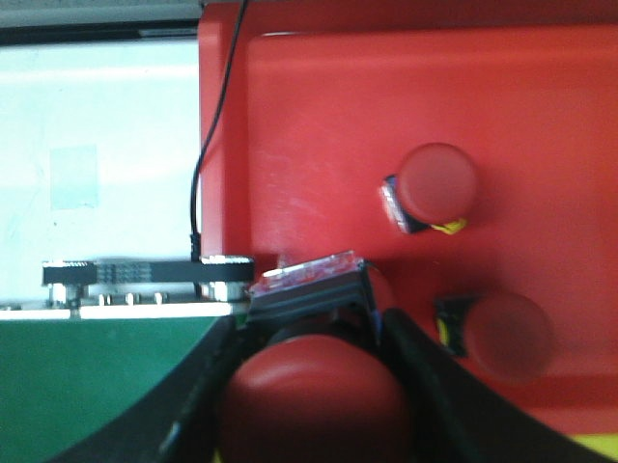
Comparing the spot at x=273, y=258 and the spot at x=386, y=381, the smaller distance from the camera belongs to the spot at x=386, y=381.
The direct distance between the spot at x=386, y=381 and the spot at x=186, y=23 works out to 11.4 inches.
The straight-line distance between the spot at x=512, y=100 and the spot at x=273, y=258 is 6.9 inches.
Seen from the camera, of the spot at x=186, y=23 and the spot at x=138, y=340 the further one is the spot at x=186, y=23.
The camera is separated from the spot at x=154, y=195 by 11.9 inches.
